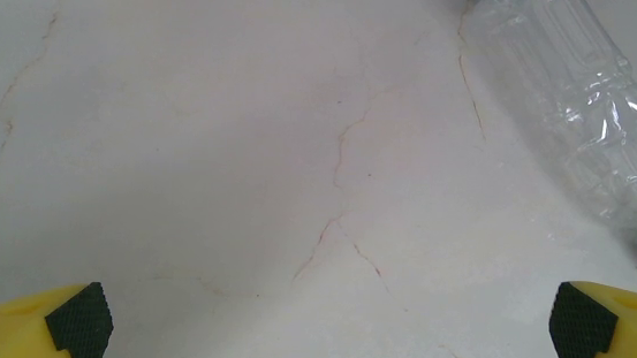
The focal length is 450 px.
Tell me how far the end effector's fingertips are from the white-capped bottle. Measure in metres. I'd put it at 0.262m.
